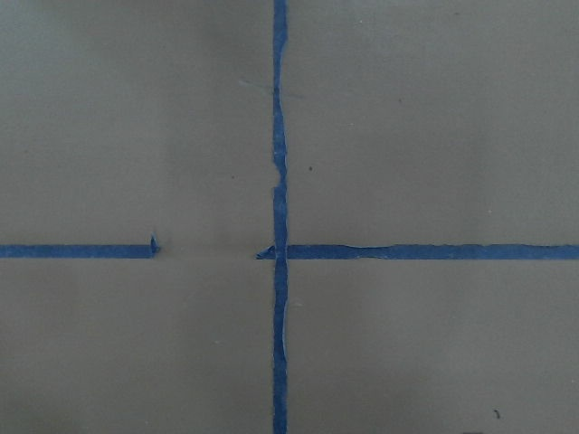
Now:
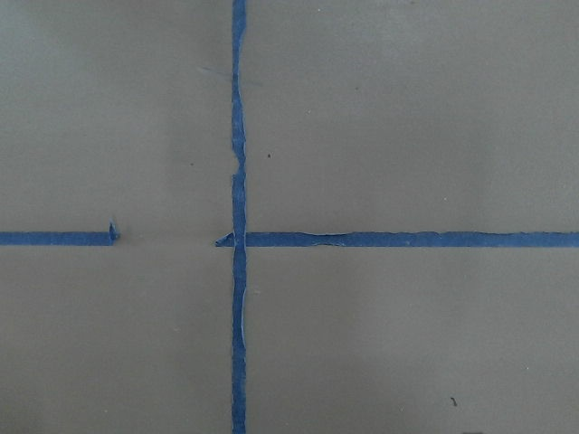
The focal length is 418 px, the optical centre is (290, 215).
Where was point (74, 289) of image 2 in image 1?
[115, 301]
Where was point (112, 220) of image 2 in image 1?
[153, 233]
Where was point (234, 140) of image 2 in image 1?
[276, 153]
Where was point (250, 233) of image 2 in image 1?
[291, 246]
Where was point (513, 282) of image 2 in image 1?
[558, 295]
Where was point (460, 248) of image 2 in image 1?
[505, 261]
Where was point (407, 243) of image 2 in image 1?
[451, 256]
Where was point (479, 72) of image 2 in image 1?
[524, 84]
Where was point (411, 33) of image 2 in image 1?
[454, 44]
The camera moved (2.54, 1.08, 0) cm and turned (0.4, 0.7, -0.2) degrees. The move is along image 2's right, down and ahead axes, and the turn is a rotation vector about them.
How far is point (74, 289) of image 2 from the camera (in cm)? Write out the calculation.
Same point in image 1: (115, 301)
Lens distortion: small
Corrected for the turn = (115, 301) rotated by (-0.4, -0.7, 0.2) degrees = (108, 304)
Shift in x = 108 - 74 = 34 px
Pixels from centre = 108 - 290 = -182 px
Depth = (focal length × move right - pixels from centre × move ahead) / shift = (418 × 2.54 - (-182) × 0) / 34 = (1061.72 - 0) / 34 = 1061.72 / 34 = 31.2 cm
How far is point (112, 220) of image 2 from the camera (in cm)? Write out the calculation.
Same point in image 1: (153, 233)
Lens distortion: small
Corrected for the turn = (153, 233) rotated by (-0.4, -0.7, 0.2) degrees = (147, 236)
Shift in x = 147 - 112 = 35 px
Pixels from centre = 147 - 290 = -143 px
Depth = (focal length × move right - pixels from centre × move ahead) / shift = (418 × 2.54 - (-143) × 0) / 35 = (1061.72 - 0) / 35 = 1061.72 / 35 = 30.3 cm
